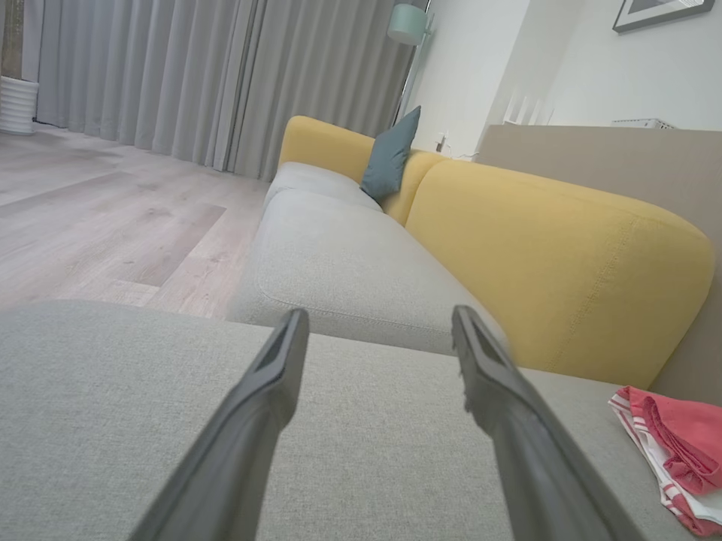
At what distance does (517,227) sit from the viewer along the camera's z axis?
2.978ft

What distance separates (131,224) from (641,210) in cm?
182.2

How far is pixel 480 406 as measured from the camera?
0.079 m

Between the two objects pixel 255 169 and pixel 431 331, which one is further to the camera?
pixel 255 169

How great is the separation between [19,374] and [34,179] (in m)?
2.094

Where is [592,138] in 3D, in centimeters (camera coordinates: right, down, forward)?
(74.4, -42.6, 115.5)

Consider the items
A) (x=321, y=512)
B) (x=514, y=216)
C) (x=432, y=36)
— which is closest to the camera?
(x=321, y=512)

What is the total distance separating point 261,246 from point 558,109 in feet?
5.360

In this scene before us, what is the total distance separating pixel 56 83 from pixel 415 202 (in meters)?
3.400

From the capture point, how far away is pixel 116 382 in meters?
0.307

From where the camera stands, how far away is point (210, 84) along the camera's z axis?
3300 millimetres

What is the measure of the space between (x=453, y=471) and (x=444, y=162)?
4.765 feet

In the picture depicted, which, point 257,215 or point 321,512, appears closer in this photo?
point 321,512

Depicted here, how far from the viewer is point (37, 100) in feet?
10.303

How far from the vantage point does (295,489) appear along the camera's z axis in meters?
0.251

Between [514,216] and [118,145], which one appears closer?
[514,216]

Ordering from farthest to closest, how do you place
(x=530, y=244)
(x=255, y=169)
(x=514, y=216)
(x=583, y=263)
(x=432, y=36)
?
(x=255, y=169) > (x=432, y=36) > (x=514, y=216) > (x=530, y=244) > (x=583, y=263)

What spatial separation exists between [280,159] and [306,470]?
9.322 ft

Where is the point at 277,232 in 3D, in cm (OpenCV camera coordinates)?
(-20.9, -9.4, 93.8)

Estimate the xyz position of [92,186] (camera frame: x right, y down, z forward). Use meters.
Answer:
(-1.410, -0.440, 1.972)

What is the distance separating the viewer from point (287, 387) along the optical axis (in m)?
0.082

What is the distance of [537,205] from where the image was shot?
0.873m

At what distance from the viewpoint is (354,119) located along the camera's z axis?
361.0 centimetres
